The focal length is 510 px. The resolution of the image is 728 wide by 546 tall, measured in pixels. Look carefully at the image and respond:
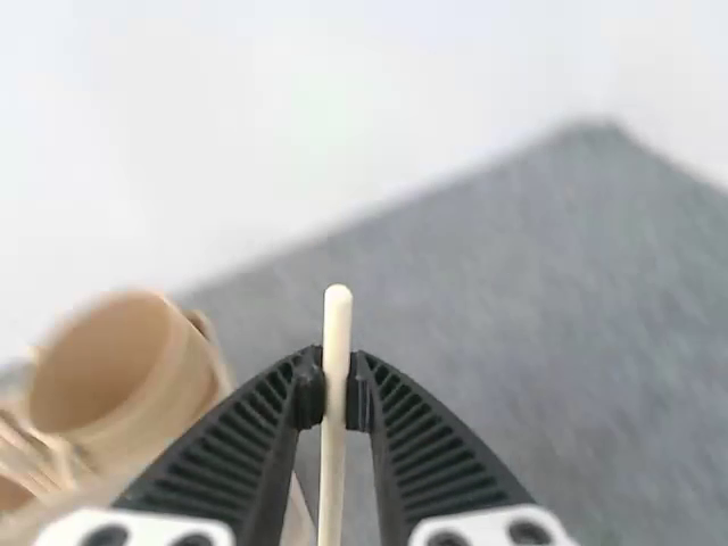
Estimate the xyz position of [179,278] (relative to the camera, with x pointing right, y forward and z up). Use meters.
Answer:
(-0.197, 0.515, -0.004)

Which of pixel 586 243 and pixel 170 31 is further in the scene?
pixel 586 243

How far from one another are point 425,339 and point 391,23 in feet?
0.915

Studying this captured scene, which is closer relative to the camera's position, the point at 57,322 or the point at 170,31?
the point at 170,31

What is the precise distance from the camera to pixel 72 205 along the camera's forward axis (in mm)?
436

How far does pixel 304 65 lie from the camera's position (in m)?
0.445

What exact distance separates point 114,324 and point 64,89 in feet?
0.785

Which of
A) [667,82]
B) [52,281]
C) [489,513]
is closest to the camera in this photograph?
[489,513]

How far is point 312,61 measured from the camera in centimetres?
44.6

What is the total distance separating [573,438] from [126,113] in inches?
16.37

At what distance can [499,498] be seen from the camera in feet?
0.272

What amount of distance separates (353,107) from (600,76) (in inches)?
11.80

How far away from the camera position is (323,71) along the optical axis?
454 mm

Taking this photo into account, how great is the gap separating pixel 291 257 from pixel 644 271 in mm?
335

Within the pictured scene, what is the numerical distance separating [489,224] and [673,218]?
167mm

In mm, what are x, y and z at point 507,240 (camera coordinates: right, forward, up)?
(130, 500, 33)

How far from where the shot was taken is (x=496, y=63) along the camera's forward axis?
52.0 centimetres

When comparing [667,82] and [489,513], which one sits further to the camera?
[667,82]

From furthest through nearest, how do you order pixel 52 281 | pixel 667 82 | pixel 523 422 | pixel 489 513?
pixel 667 82 → pixel 52 281 → pixel 523 422 → pixel 489 513

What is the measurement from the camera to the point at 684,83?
506 millimetres

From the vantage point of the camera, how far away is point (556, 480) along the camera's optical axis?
33.4cm

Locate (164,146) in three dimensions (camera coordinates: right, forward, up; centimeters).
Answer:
(-17.9, 43.8, 10.9)

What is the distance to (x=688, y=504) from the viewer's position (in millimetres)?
309
